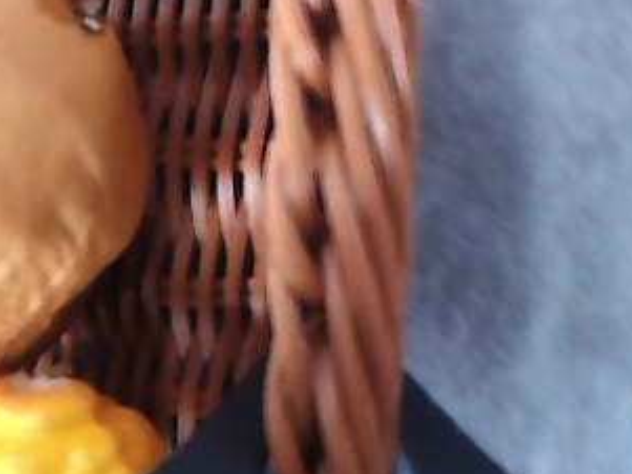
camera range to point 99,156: 139mm
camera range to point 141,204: 149mm
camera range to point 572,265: 147mm
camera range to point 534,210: 149mm
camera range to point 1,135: 131mm
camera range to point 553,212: 148mm
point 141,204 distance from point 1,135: 26mm
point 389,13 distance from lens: 90mm
